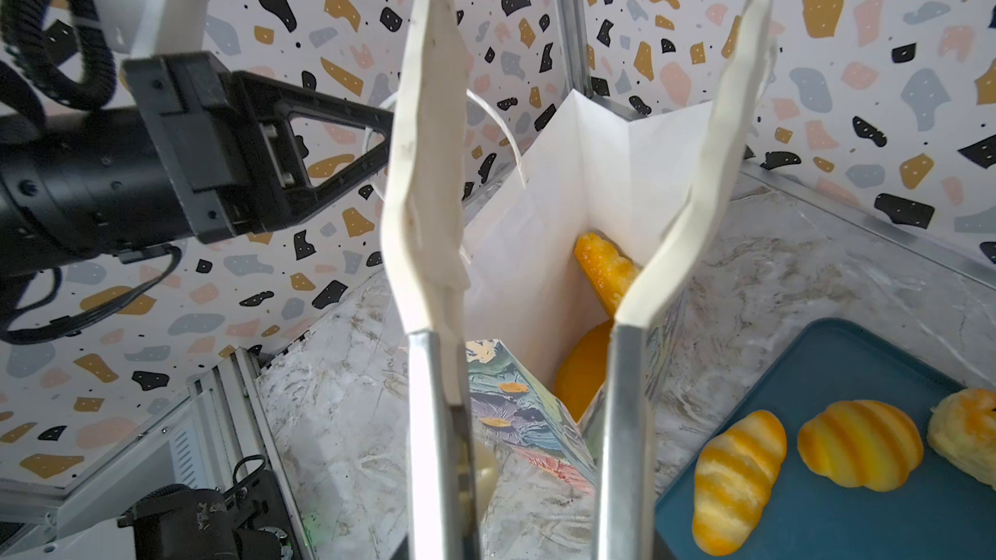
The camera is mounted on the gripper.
Turn this picture through a half turn: is the striped bun near x=859, y=443 then on the right or left of it?
1. left
2. right

1

Going to the striped roll near x=736, y=478 and then back again, does the gripper move rightward first, in the camera's view?
1. yes
2. no

1

Poking the striped roll near x=736, y=478 so it moves away from the image's vertical centre line: right or left side?
1. right
2. left

2

